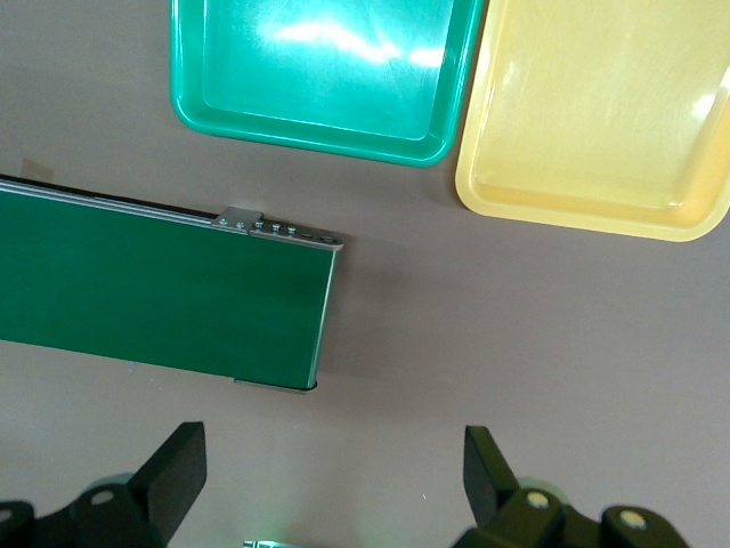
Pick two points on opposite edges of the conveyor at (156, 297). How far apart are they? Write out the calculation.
True span: about 15.5 cm
Edges: (146, 362), (172, 206)
Apparent span = sqrt((172 - 146)^2 + (362 - 206)^2) = 158 px
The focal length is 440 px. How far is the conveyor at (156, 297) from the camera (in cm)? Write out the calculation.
Depth = focal length * true span / apparent span = 440 * 15.5 / 158 = 43.2 cm
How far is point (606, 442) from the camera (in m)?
0.557
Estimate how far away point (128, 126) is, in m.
0.414
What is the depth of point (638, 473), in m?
0.577
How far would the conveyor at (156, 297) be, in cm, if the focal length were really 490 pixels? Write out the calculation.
Depth = focal length * true span / apparent span = 490 * 15.5 / 158 = 48.1 cm
